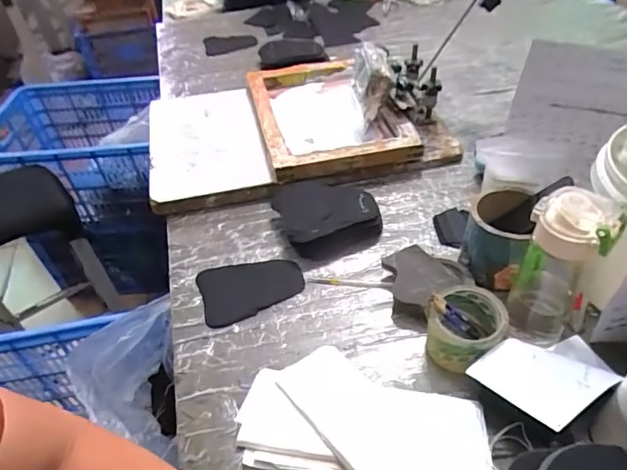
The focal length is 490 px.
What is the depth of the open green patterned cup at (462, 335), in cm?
60.7
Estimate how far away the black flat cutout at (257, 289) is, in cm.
70.4
